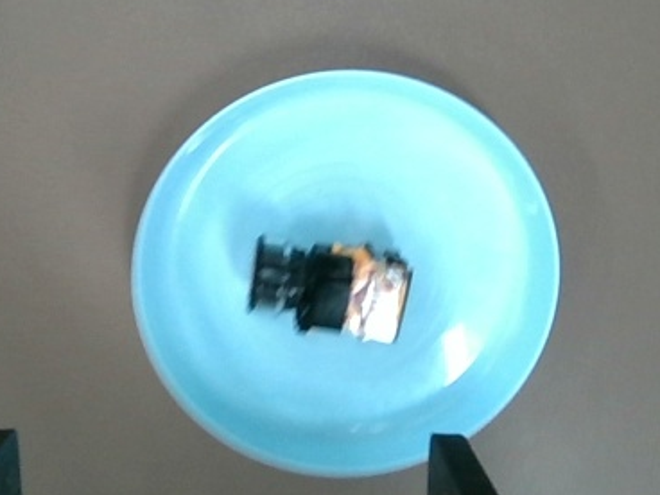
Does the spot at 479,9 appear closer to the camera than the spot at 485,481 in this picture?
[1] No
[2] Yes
[1] No
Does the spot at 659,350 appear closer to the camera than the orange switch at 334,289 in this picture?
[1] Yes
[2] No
[2] No
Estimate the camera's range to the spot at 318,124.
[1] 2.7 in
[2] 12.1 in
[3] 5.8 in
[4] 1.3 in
[2] 12.1 in
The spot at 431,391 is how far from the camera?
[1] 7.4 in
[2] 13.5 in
[2] 13.5 in
